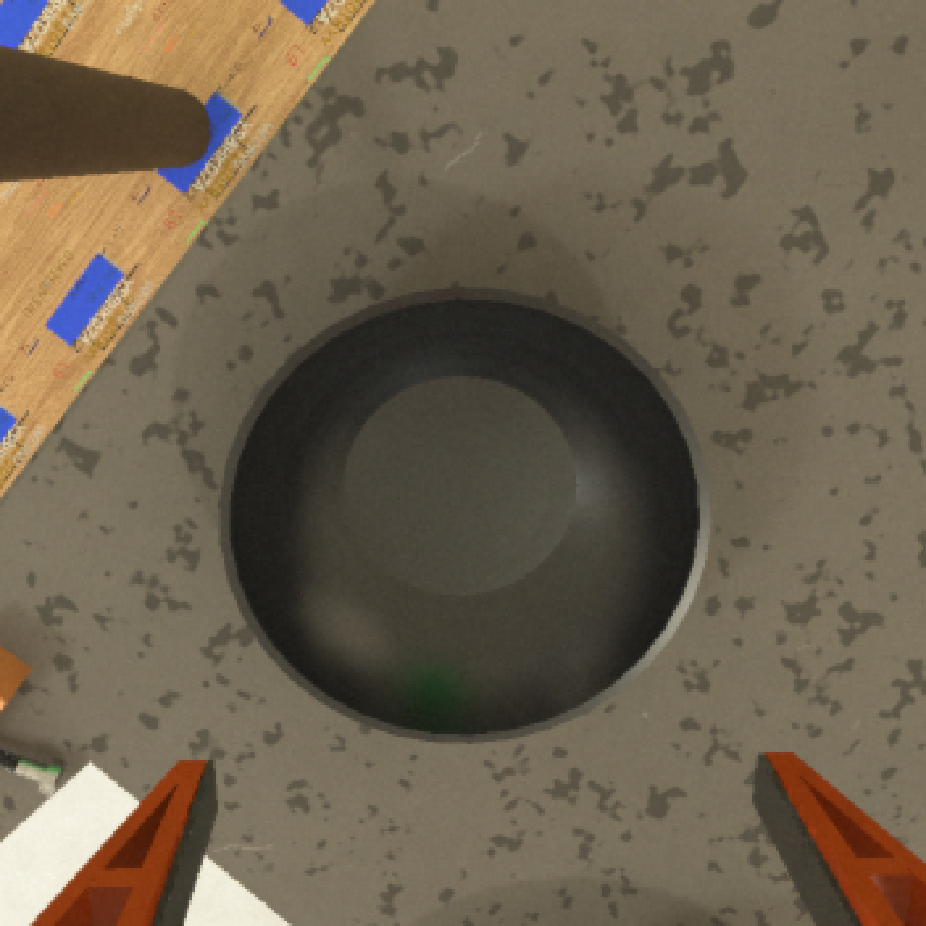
To get my fingers lined up with the bolt, which way and how far do I move sideways?
A: left: 14cm
B: right: 14cm
A: left: 14cm
The gripper must shift which way to line up with pixel x=288, y=385, left or right?
A: right
B: left
B: left
Gripper needs to face pixel x=487, y=161. What's the shift across and up/down?
A: right: 1cm, up: 10cm
B: right: 1cm, down: 10cm
A: right: 1cm, up: 10cm
Figure out the distance from the fingertips to the bowl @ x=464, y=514.
A: 13cm
B: 23cm
A: 13cm
